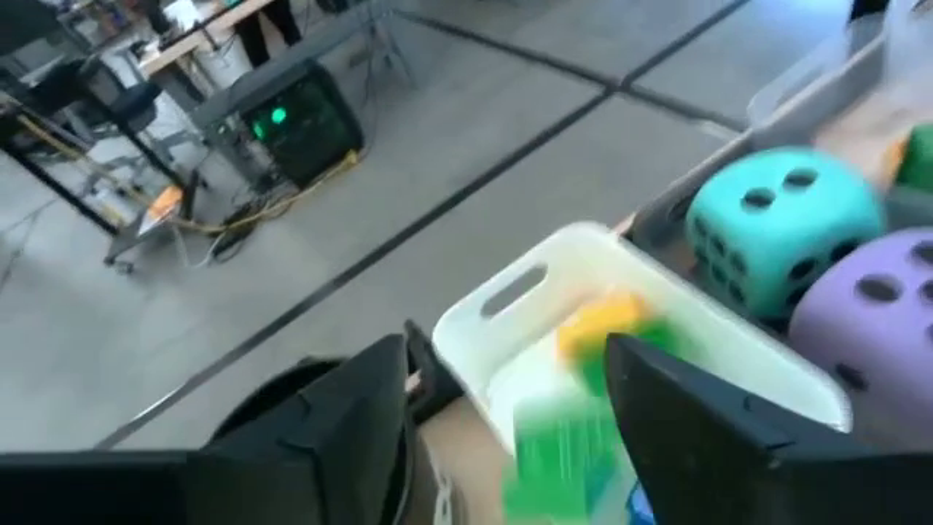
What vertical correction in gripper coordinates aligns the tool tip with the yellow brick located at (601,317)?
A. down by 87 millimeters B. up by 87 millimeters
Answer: A
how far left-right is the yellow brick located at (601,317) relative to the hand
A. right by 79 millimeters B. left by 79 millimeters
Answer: A
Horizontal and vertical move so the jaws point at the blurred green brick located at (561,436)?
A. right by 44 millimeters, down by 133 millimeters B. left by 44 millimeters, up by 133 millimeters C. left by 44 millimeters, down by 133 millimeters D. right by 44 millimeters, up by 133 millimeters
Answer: A
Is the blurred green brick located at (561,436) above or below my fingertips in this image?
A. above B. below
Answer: B
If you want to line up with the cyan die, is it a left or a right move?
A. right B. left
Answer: A
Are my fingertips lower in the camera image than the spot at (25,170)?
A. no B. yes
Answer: B
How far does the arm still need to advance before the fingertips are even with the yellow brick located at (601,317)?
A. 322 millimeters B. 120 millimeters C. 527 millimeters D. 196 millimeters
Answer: D
